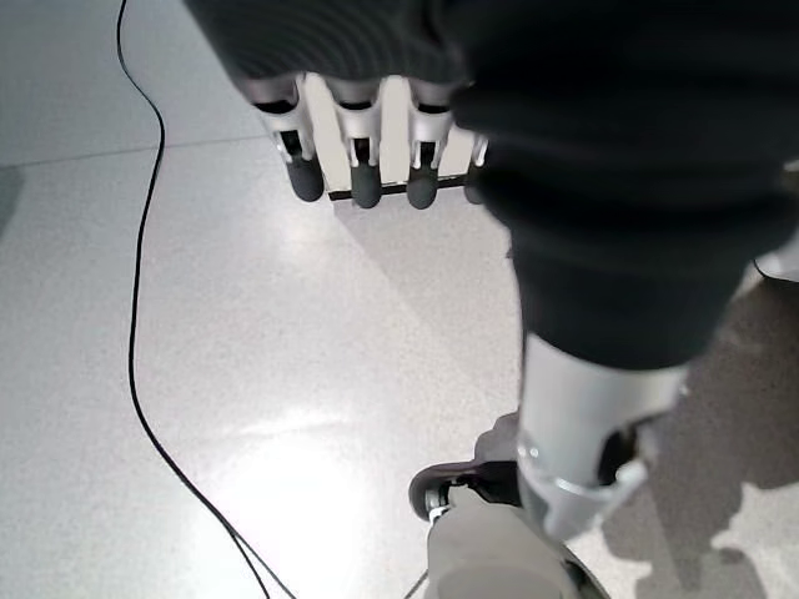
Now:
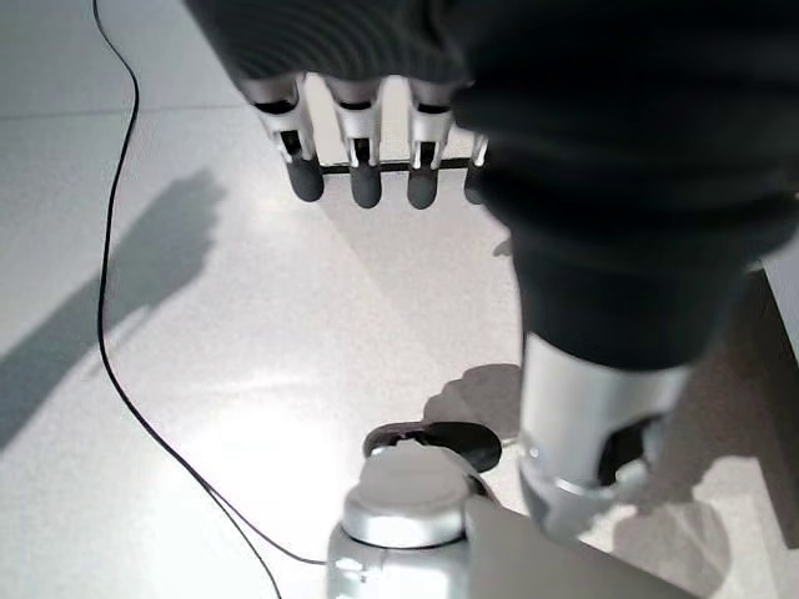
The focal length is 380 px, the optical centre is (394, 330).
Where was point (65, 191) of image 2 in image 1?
[95, 232]
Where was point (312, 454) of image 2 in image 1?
[354, 501]
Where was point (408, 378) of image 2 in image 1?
[454, 413]
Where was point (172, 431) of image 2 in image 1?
[205, 478]
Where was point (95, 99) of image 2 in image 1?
[122, 138]
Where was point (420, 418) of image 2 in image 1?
[470, 458]
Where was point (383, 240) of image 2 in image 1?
[418, 263]
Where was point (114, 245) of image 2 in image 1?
[144, 282]
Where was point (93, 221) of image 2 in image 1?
[122, 261]
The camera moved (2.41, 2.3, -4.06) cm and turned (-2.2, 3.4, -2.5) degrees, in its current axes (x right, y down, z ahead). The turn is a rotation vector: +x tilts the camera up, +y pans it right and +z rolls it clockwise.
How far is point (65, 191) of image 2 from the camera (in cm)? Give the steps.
Match in image 1: (95, 232)
Lens distortion: small
Without the rotation = (95, 232) rotated by (2.2, -3.4, 2.5) degrees = (58, 196)
Shift in x = 58 - 65 = -7 px, too small to triangulate
Depth by eye ~ 63.1 cm
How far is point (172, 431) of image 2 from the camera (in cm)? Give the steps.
Match in image 1: (205, 478)
Lens distortion: small
Without the rotation = (205, 478) rotated by (2.2, -3.4, 2.5) degrees = (173, 457)
Shift in y = 457 - 431 = 26 px
Pixels from centre = 457 - 330 = 127 px
Depth = (focal length * move down - pixels from centre * move ahead) / shift = (380 * 2.3 - 127 * (-4.06)) / 26 = (874 - (-515.62)) / 26 = 1389.62 / 26 = 53.4 cm
